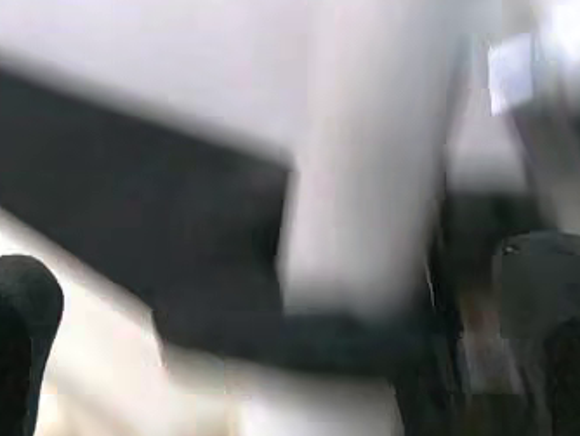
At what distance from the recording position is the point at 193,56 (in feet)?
1.812

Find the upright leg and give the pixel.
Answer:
(398, 46)

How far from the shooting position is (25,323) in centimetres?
8.7

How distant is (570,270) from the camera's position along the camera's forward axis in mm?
87

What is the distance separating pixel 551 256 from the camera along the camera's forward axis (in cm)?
9.2

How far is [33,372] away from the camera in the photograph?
0.296ft

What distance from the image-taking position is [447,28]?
17.5cm

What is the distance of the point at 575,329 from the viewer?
0.264 feet

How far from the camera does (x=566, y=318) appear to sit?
0.082 metres
